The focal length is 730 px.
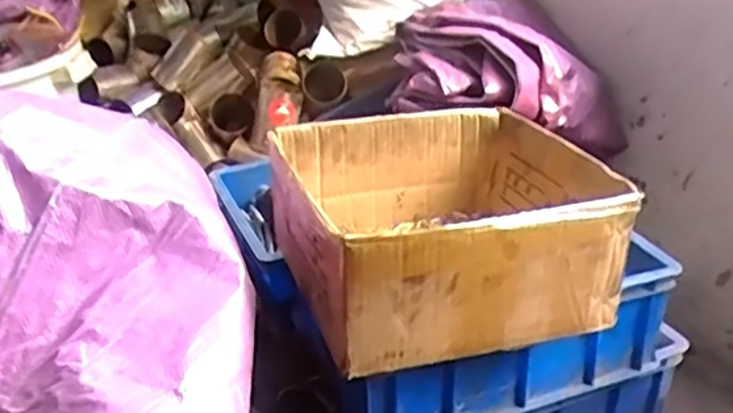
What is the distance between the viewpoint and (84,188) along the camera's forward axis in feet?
2.199

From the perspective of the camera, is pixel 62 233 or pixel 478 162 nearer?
pixel 62 233

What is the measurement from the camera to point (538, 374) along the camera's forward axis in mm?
812

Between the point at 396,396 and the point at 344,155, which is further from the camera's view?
the point at 344,155

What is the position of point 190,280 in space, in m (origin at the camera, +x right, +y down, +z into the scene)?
(-0.159, 0.067, 0.659)

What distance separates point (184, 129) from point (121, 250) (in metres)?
0.907

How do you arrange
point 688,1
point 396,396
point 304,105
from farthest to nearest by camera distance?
point 304,105
point 688,1
point 396,396

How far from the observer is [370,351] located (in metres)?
0.638

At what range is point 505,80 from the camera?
45.55 inches

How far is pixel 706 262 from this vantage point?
1.270m

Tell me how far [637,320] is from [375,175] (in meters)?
0.347

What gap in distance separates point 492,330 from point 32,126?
0.460 meters

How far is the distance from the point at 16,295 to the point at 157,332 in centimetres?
13.8

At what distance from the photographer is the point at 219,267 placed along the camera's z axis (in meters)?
0.678

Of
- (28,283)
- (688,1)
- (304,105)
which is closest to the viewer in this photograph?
(28,283)

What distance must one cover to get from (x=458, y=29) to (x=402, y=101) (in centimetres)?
16.0

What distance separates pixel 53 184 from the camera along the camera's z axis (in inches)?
25.67

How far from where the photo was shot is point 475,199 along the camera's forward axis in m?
0.920

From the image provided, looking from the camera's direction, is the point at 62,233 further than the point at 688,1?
No

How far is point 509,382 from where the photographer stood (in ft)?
2.621

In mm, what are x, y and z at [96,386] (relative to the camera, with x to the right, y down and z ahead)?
(-206, 137, 559)

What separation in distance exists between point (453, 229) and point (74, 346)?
0.327 meters

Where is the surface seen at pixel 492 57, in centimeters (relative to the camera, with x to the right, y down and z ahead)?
(20.1, -23.8, 116.5)
